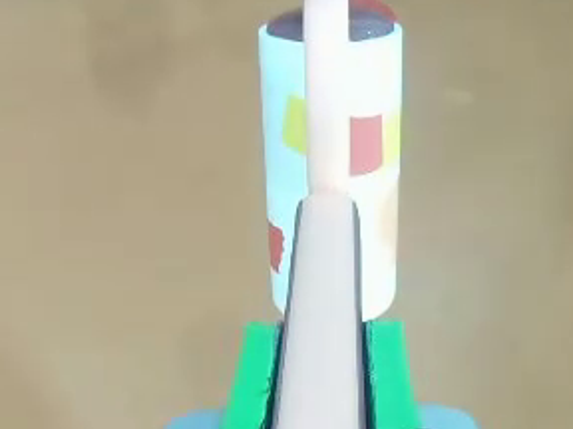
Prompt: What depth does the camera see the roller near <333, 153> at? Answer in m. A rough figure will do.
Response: Around 0.19 metres.

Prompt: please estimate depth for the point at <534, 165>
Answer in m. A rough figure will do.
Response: That's 0.60 metres.

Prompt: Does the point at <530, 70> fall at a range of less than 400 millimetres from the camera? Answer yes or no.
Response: No.

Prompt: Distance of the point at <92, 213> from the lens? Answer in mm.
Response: Depth: 429 millimetres.

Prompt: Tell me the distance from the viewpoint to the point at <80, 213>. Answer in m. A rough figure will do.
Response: About 0.43 metres.

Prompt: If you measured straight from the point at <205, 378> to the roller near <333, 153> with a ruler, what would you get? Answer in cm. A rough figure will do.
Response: 32 centimetres or so.

